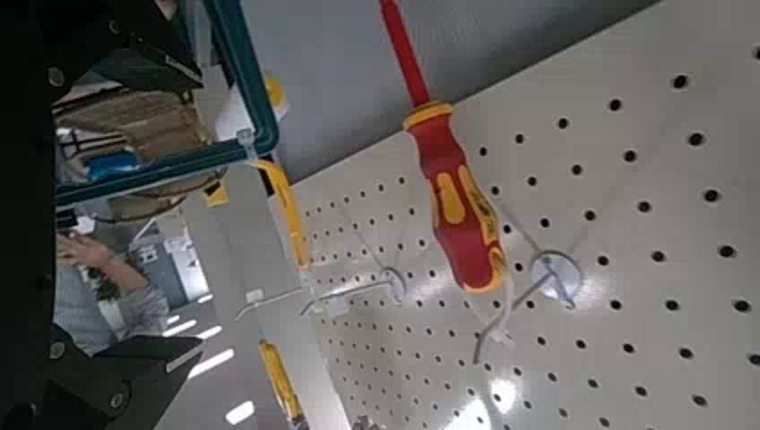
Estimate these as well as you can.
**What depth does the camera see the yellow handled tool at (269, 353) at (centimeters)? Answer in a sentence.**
I'd say 45.5cm.

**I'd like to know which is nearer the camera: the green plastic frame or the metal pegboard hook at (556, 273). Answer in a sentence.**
It's the green plastic frame.

